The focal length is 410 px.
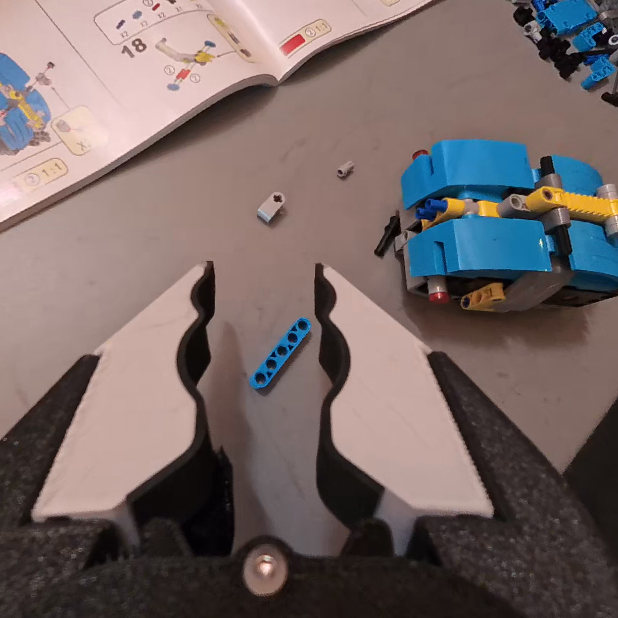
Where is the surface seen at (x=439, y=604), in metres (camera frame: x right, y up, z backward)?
(0.015, -0.035, -0.050)

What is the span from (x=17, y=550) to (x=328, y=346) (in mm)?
76

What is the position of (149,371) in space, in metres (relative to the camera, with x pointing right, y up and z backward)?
(-0.035, -0.013, -0.085)

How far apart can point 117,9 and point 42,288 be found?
0.470 ft

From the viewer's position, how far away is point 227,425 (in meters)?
0.173

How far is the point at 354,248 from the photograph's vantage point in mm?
220

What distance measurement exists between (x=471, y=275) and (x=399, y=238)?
1.76 inches

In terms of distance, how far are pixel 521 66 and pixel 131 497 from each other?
1.223 feet

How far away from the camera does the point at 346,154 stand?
0.236 meters

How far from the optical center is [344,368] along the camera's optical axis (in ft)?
0.314

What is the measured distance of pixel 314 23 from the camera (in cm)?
23.8

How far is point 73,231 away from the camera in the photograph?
172 millimetres

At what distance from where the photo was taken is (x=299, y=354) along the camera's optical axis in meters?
0.193

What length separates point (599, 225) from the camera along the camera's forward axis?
201mm

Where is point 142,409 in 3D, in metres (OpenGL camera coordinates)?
(-0.032, -0.019, -0.076)

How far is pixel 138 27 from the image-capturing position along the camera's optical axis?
19.2 centimetres
